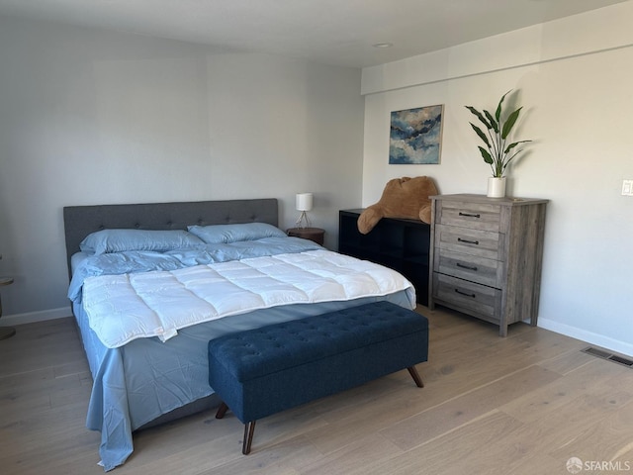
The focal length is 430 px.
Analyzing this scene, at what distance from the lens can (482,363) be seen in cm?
282

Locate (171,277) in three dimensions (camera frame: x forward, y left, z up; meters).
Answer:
(2.72, 0.91, -0.25)

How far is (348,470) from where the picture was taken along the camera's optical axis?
184cm

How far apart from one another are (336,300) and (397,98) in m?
2.83

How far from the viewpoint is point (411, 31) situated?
11.0 ft

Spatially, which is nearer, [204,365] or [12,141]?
[204,365]

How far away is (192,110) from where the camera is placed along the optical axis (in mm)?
3881

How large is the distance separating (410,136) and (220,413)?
3.29 metres

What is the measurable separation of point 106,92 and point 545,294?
12.6ft

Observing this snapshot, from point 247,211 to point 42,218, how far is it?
1.71 metres

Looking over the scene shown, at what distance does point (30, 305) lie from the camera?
3.44 m

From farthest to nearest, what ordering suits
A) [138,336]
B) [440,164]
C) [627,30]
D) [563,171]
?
[440,164]
[563,171]
[627,30]
[138,336]

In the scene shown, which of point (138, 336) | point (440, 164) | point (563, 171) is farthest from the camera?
point (440, 164)

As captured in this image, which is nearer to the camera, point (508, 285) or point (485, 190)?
point (508, 285)

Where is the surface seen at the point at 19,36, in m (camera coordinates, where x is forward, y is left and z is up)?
(3.15, 2.16, 1.46)

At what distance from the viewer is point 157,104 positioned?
3719 mm

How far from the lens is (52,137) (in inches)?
132

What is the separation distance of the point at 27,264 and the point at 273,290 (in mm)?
2248

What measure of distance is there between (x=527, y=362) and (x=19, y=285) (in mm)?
3759

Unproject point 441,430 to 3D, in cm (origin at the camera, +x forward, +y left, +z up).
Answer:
(211, -61, -94)

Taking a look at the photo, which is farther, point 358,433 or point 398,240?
point 398,240

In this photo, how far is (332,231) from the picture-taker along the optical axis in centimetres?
496

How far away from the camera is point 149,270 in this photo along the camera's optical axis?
2.86m
